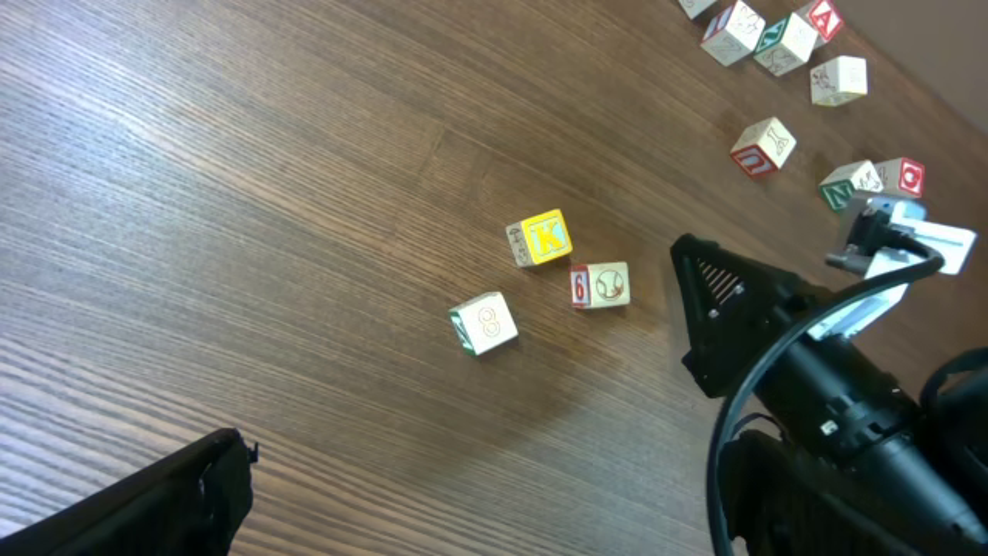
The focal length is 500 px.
The way the pale cube at column 839, row 77 must go, vertically in the frame, to land at the baseball cube at column 598, row 280 is down.
The horizontal direction the pale cube at column 839, row 77 must move in the image to reach the yellow cube at column 541, row 241 is left.
The vertical direction in the picture that takes the yellow cube at column 541, row 241 to the pale cube at column 839, row 77 is up.
